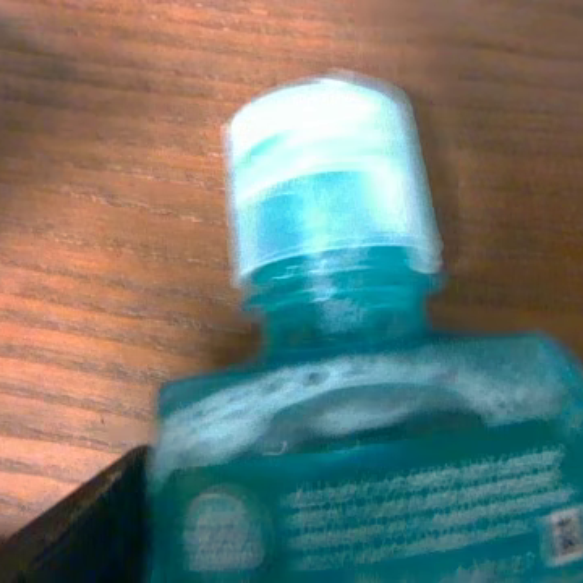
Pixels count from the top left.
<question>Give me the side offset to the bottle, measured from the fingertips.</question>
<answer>0.6 cm to the right</answer>
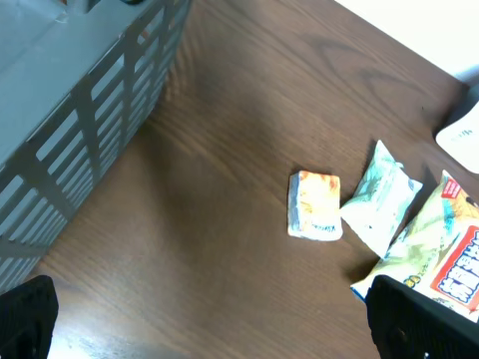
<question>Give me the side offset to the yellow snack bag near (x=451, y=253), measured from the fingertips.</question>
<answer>27.8 cm to the right</answer>
